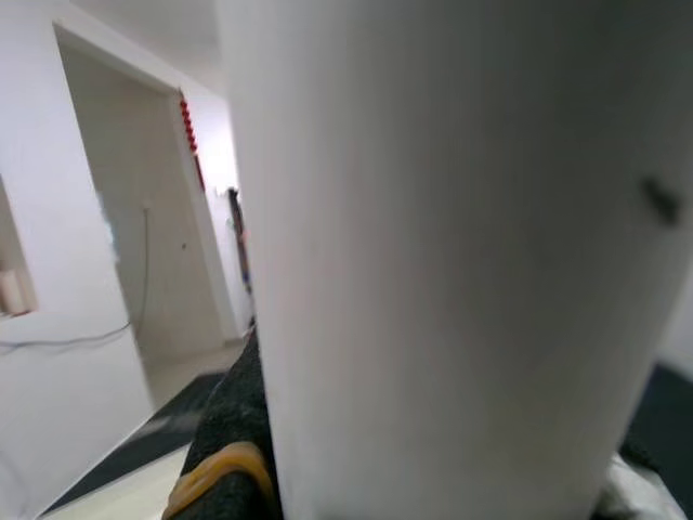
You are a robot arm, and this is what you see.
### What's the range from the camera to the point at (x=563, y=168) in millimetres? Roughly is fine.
About 44 mm

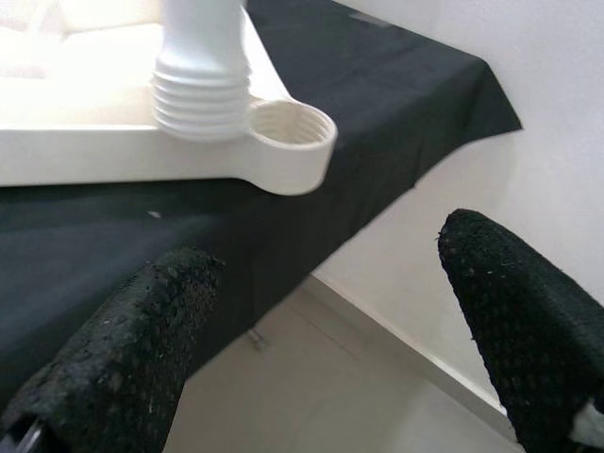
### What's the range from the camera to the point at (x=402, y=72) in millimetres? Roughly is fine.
About 410 mm

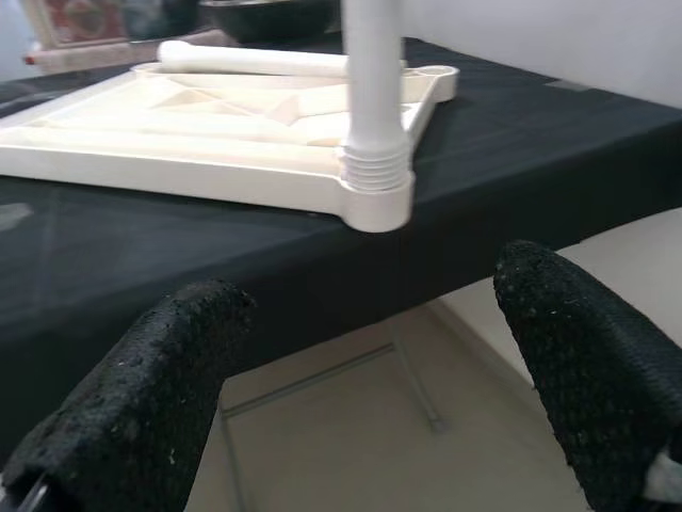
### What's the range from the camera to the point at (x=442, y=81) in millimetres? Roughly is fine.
About 530 mm

